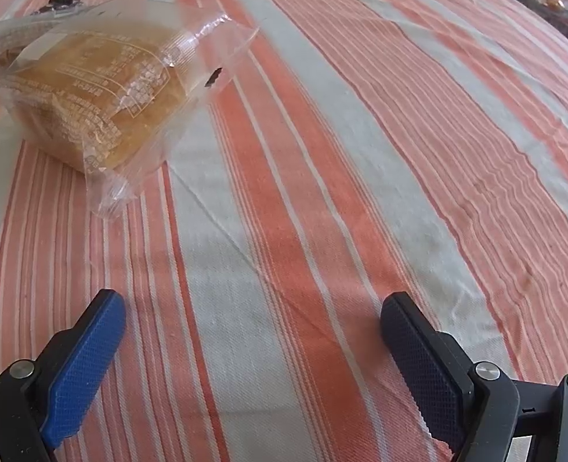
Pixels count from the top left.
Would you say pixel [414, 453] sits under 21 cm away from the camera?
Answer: Yep.
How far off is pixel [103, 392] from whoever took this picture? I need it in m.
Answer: Its depth is about 0.101 m.
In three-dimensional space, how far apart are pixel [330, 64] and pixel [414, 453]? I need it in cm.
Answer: I'd say 21.2 cm.
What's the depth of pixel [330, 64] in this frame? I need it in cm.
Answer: Around 21.0 cm.
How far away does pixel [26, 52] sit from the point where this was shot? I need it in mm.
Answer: Somewhere near 122 mm.
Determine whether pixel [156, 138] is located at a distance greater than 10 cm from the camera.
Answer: Yep.
